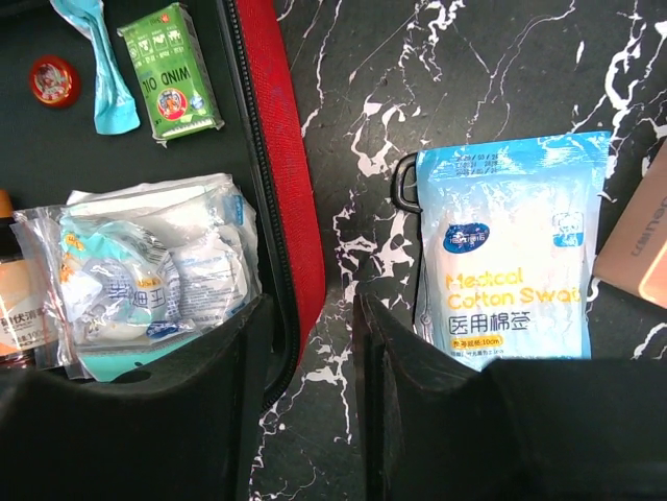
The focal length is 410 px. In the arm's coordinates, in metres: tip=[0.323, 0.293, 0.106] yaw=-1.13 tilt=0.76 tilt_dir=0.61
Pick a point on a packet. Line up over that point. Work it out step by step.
Packet: at (511, 208)
Going straight down, the gripper lands at: (340, 263)
Error right in the image ~ 0.089 m
Error up in the image ~ 0.032 m
Image right, in the arm's axes = (cos(yaw), sin(yaw)) = (cos(-1.13), sin(-1.13)) = (0.427, -0.904)
Image up, in the arm's axes = (-sin(yaw), cos(yaw)) = (0.904, 0.427)
Move = error right * image right + error up * image up = 0.089 * (0.427, -0.904) + 0.032 * (0.904, 0.427) = (0.067, -0.067) m
Goal = tip + move = (0.323, 0.293) + (0.067, -0.067) = (0.390, 0.226) m
Length of the move = sqrt(0.067**2 + (-0.067)**2) = 0.095 m
Lined up before moving (within 0.02 m)? 0.095 >= 0.02, so no
